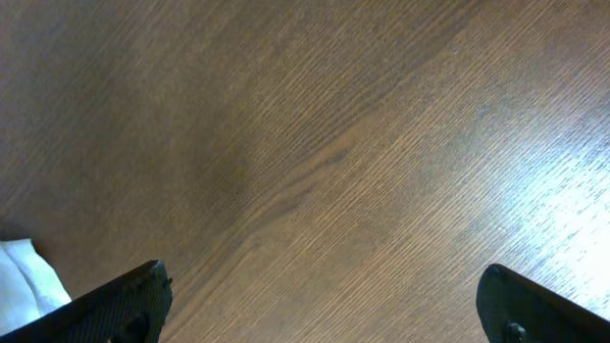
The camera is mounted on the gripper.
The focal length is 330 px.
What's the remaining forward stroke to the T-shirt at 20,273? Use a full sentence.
The forward offset of the T-shirt at 20,273 from the gripper's fingertips along the gripper's pointing direction is 13cm.
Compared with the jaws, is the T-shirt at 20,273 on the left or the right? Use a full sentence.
Measured against the claw, the T-shirt at 20,273 lies left.
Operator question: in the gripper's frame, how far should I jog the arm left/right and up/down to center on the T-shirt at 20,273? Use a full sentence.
Aligning the claw with the T-shirt at 20,273 in the gripper frame takes 25cm left and 12cm down.
